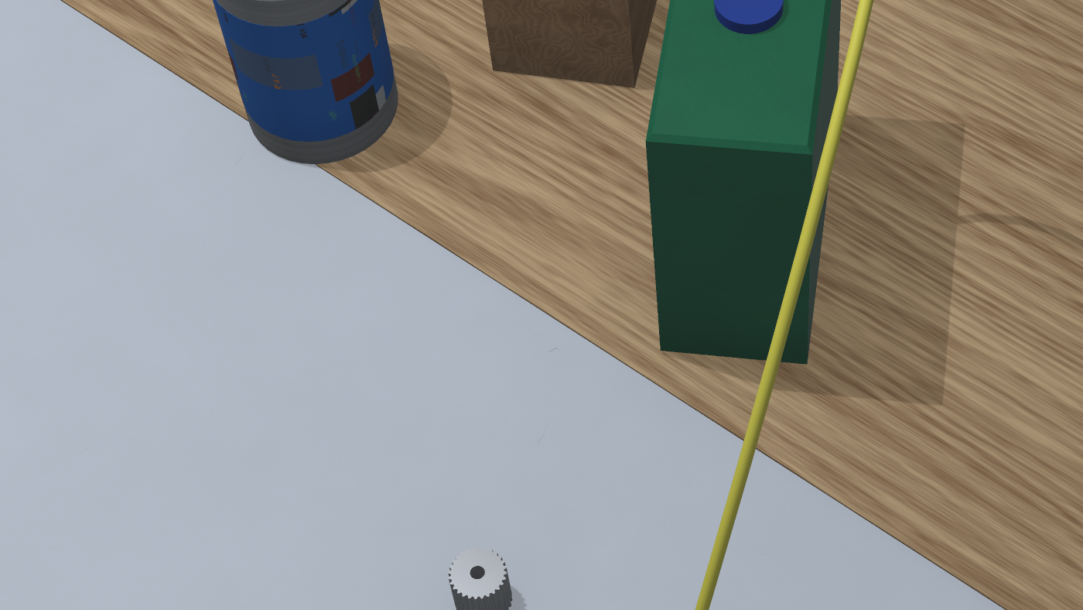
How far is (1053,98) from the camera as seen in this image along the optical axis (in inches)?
37.09

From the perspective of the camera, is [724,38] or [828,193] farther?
[828,193]

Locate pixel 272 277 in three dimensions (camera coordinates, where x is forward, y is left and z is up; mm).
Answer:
(925, 106, 11)

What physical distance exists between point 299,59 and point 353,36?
22mm

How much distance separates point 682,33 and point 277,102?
0.635ft

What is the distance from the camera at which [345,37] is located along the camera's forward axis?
0.900 metres

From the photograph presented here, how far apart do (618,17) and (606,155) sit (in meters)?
0.056

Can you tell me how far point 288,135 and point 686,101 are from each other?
0.214 metres

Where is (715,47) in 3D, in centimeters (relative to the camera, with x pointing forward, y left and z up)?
(79.9, -5.9, 8.7)

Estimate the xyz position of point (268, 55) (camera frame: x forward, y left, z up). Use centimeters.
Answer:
(89.8, 10.4, 9.5)

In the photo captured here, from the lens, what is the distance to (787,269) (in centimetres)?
83.0

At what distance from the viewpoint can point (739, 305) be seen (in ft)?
2.802

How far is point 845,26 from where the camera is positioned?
3.186 feet

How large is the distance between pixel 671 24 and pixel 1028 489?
21.2 centimetres

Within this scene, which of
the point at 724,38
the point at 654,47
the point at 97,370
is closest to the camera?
the point at 724,38

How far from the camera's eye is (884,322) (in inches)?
35.03

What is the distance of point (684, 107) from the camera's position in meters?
0.785

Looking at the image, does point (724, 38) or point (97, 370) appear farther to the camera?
point (97, 370)

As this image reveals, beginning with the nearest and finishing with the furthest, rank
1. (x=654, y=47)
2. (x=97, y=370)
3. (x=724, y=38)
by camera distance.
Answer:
(x=724, y=38), (x=97, y=370), (x=654, y=47)

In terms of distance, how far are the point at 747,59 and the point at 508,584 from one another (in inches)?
7.91

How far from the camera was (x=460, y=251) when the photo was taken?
0.924 meters

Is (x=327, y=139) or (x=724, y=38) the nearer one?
(x=724, y=38)

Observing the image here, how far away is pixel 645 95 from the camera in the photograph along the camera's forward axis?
95.9cm
